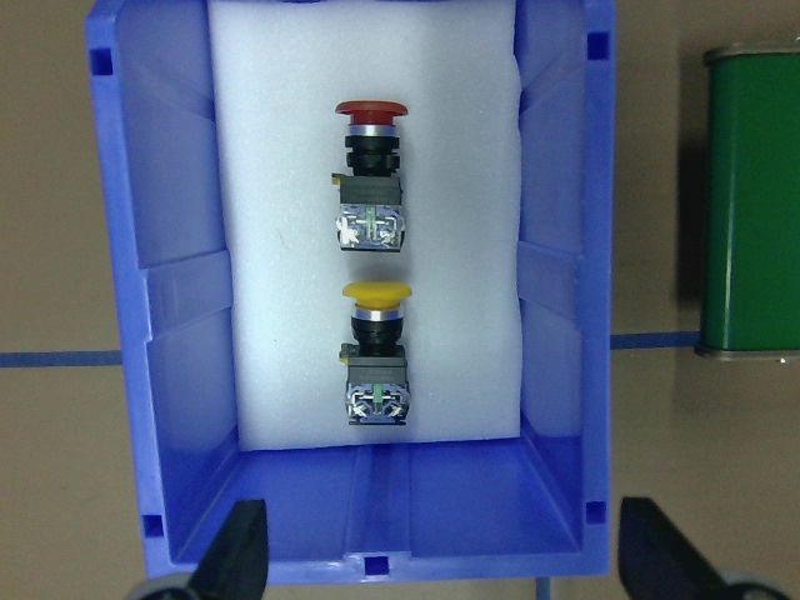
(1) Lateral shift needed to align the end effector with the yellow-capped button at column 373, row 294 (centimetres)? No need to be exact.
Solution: 3 cm to the left.
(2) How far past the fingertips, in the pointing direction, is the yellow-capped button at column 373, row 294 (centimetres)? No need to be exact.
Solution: Approx. 16 cm.
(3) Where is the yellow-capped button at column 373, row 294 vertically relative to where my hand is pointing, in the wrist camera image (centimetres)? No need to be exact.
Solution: 4 cm up.
